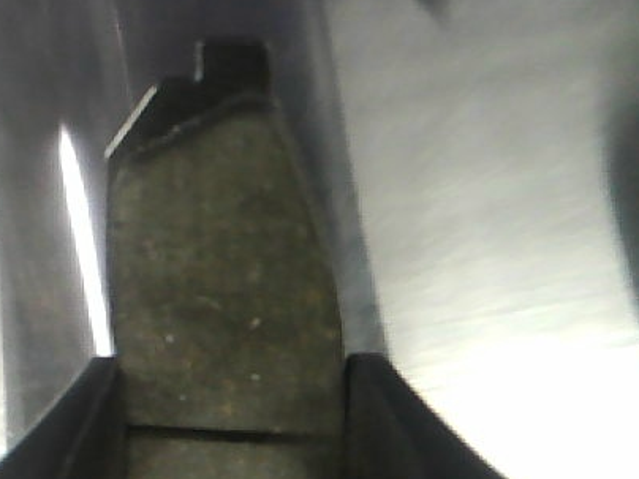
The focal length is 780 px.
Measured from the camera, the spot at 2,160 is 17.7 cm away.
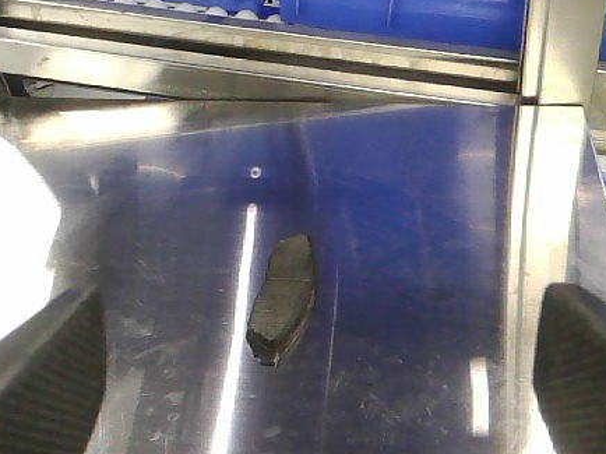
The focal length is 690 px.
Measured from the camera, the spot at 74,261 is 54.1 cm away.
